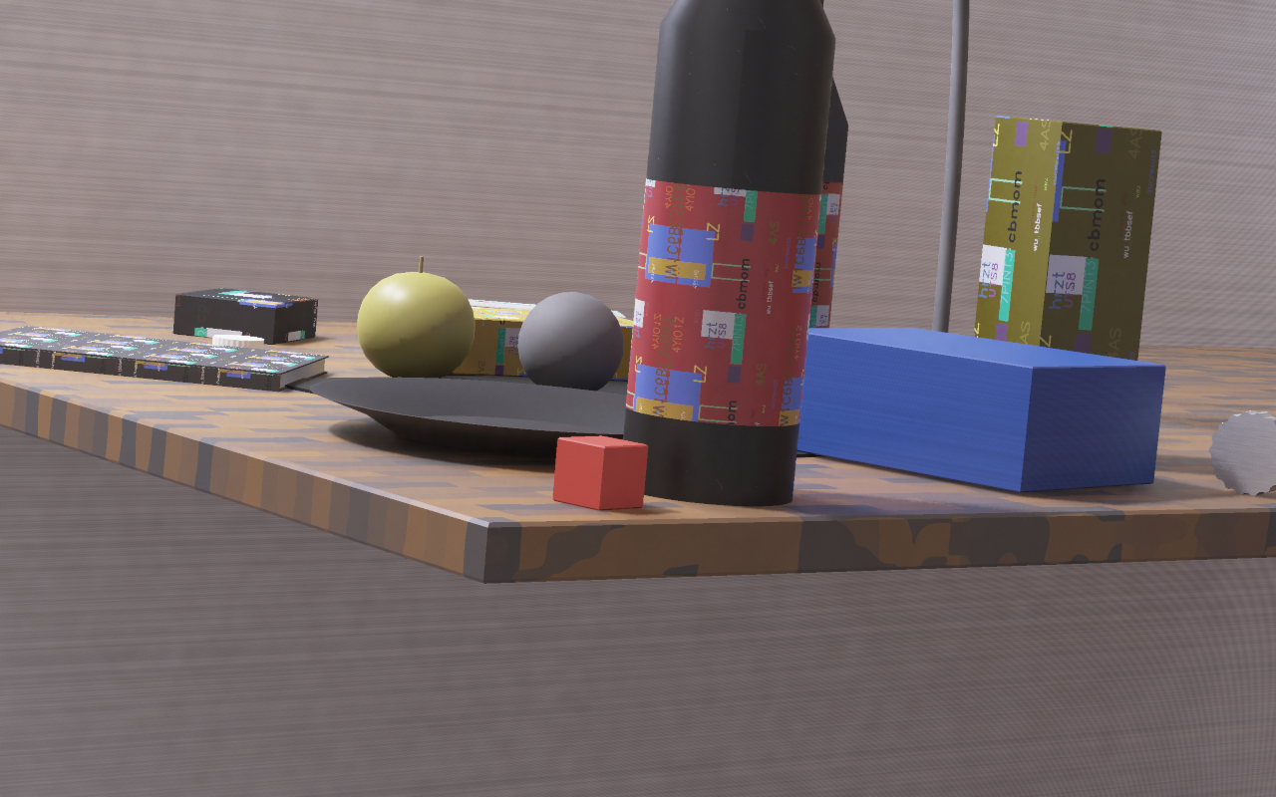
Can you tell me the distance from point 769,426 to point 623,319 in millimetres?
620

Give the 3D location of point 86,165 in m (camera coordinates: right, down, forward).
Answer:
(-0.401, -0.169, 2.211)

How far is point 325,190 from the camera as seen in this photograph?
2335mm

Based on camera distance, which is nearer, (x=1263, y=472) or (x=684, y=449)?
(x=684, y=449)

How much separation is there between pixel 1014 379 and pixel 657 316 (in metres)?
0.24

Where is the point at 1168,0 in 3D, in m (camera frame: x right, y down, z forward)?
(0.498, -0.374, 2.857)

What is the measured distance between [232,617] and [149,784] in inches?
5.56

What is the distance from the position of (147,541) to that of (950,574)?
82.8 centimetres

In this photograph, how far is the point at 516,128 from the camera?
243.3cm

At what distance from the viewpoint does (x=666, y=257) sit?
4.902 feet

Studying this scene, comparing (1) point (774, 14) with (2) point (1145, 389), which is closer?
(1) point (774, 14)

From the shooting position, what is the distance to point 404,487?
1.46 meters

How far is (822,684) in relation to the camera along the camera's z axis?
2711 mm

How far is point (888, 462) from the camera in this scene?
5.555 feet

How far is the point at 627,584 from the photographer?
8.408 feet

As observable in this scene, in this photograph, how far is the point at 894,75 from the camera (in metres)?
2.67
